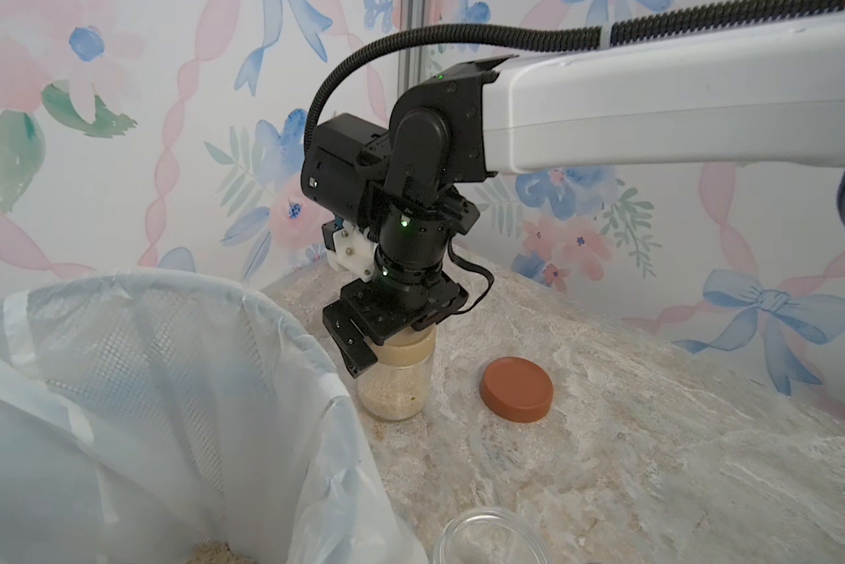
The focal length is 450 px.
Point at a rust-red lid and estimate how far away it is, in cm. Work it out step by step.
Pixel: (514, 381)
Opposite edges: (482, 379), (552, 400)
Apparent span = sqrt((552 - 482)^2 + (400 - 379)^2) = 73 px
Actual span: about 7.9 cm
Depth = focal length * actual span / apparent span = 450 * 7.9 / 73 = 48.7 cm
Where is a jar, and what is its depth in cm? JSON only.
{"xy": [393, 387], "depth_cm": 47.9}
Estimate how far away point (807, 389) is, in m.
0.564
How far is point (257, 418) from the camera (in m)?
0.265
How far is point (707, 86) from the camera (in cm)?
21.1
